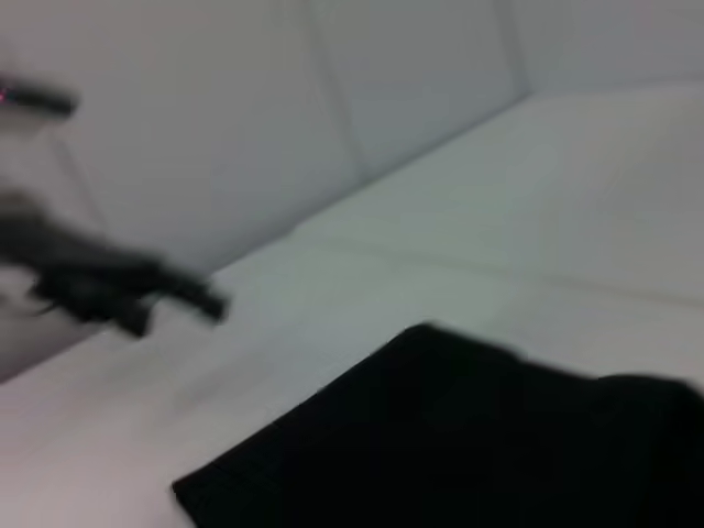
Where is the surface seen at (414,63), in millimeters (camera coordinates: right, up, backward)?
(92, 340, -1123)

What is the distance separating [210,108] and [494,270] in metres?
0.486

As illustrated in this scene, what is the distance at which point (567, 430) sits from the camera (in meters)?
0.392

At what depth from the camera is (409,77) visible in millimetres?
1123

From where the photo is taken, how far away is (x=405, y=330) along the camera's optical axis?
58.3 centimetres

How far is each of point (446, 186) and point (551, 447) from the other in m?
0.629

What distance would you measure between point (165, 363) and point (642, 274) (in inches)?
18.40

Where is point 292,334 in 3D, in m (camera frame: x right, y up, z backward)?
(-0.067, -0.070, -0.665)

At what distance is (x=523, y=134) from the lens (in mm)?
1096

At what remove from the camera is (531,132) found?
3.585 feet

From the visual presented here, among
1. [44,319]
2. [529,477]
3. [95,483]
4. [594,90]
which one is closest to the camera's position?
[529,477]

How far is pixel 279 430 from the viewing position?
48.9cm

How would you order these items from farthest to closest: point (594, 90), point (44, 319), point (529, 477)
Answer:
point (594, 90) > point (44, 319) > point (529, 477)

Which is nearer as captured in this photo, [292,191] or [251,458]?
[251,458]

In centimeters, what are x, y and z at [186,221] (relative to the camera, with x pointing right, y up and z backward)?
(-24.0, 6.1, -92.7)

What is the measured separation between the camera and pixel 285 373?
58.7cm

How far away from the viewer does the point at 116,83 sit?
839 mm

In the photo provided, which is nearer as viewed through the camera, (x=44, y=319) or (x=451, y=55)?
(x=44, y=319)

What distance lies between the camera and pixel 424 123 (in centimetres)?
115.8

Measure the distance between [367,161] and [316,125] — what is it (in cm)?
11.6

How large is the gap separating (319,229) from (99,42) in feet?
1.223

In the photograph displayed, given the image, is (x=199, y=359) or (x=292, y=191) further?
(x=292, y=191)

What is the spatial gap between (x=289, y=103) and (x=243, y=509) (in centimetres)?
70.2
